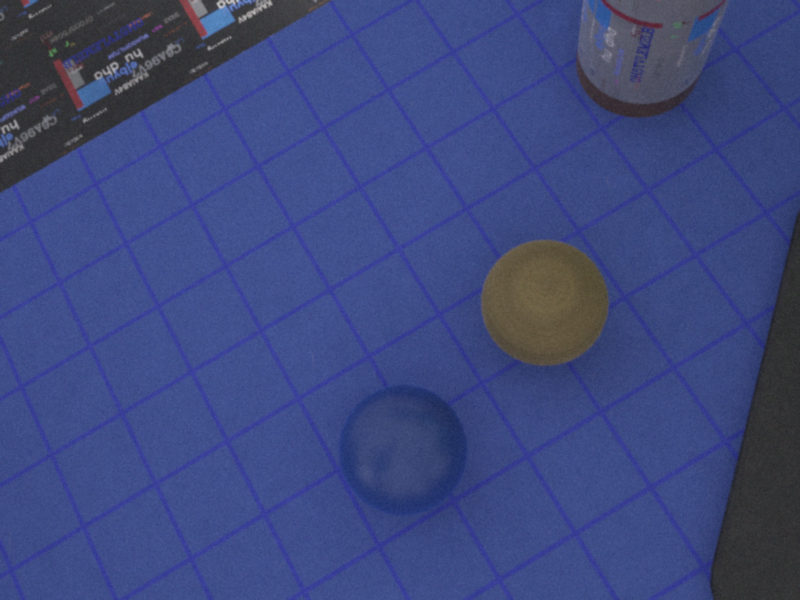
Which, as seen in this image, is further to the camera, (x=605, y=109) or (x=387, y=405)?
(x=605, y=109)

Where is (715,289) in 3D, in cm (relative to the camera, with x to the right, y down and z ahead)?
(15.0, -0.5, 42.5)

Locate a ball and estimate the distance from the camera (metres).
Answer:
(403,450), 0.366 metres

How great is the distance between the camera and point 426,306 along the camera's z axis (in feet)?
1.445

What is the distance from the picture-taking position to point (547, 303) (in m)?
0.376

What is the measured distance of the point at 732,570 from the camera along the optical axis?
382 millimetres

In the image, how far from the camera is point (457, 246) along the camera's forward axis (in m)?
0.447

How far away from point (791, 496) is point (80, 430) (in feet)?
1.094

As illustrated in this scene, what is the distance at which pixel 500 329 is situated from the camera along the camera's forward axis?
0.390 meters

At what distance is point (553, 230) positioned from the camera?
0.443 metres

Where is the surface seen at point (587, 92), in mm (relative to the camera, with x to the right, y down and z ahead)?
(96, -106, 458)

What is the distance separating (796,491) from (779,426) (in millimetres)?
28

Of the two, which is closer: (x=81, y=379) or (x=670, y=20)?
(x=670, y=20)

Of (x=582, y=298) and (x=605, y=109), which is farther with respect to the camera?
(x=605, y=109)

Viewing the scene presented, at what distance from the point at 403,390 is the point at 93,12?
1.186 metres

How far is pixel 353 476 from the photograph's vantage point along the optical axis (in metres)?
0.377

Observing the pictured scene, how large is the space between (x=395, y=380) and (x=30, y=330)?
19.3 cm

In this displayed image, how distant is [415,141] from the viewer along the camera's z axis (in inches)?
18.30
